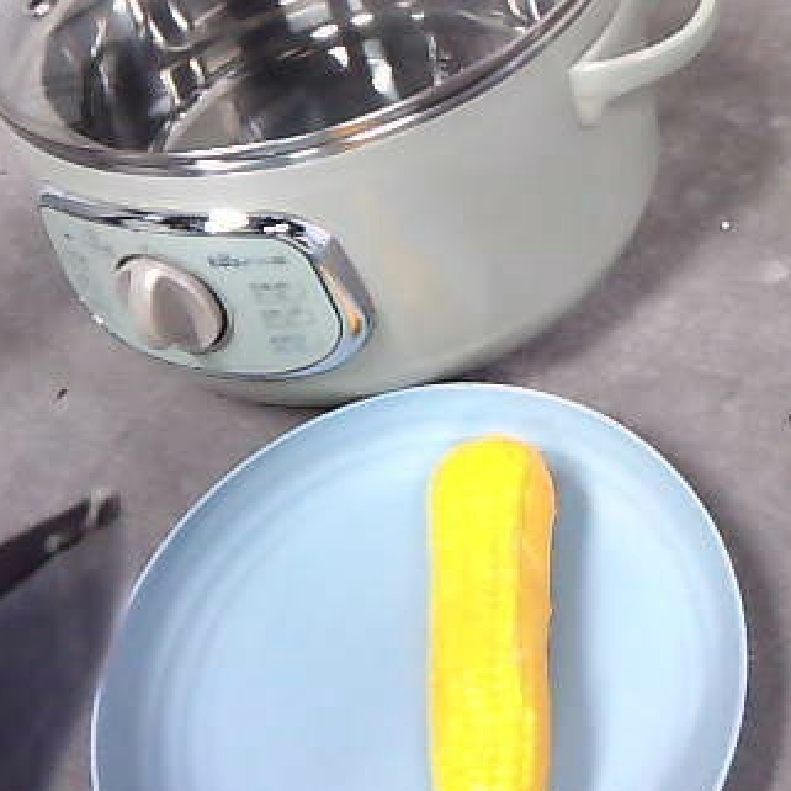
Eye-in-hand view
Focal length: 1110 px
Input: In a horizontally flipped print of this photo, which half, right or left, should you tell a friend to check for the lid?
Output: Right.
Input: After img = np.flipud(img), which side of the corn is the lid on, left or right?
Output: Left.
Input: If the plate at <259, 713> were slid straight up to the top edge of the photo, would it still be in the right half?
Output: No.
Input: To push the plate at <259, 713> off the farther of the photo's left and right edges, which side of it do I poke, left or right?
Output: Left.
